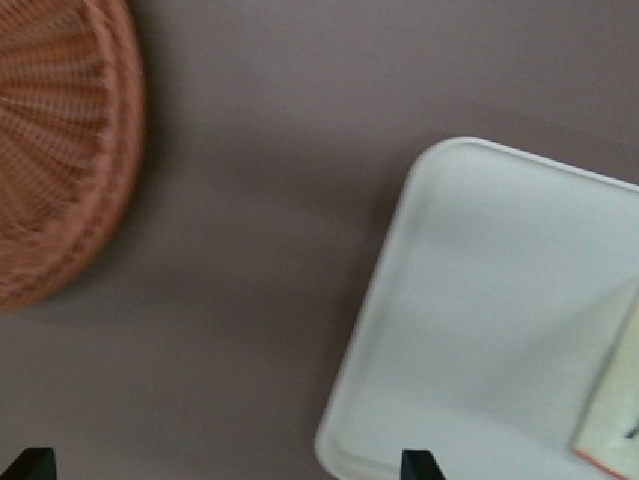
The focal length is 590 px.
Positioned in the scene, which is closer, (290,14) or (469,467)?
(290,14)

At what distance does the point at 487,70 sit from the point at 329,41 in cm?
9.5

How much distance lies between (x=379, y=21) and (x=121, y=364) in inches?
11.76

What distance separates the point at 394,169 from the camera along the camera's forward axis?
378 mm

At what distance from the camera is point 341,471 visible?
43.9 cm

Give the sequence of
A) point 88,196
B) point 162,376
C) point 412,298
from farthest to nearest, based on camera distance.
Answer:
1. point 162,376
2. point 412,298
3. point 88,196

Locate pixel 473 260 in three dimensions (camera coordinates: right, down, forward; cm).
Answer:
(10.0, 1.4, 39.1)

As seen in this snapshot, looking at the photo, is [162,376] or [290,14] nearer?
[290,14]

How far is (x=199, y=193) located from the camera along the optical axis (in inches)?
15.31

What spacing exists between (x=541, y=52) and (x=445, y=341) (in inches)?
7.55

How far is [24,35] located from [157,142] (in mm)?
103

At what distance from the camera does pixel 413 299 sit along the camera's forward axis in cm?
40.1

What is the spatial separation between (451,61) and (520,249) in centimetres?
12.7

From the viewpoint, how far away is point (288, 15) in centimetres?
35.5

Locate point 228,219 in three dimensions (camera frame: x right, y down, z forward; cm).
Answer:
(-6.2, -1.3, 39.2)

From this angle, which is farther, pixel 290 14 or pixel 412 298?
pixel 412 298

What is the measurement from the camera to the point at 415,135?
37.1 cm

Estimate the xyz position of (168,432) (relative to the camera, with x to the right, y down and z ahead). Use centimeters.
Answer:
(-11.9, 15.1, 44.4)

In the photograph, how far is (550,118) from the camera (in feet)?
1.20

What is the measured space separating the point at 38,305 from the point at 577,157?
38.2 centimetres

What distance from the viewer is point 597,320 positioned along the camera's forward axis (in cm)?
39.8

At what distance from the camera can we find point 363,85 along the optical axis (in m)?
0.36

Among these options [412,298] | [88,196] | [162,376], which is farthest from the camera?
[162,376]
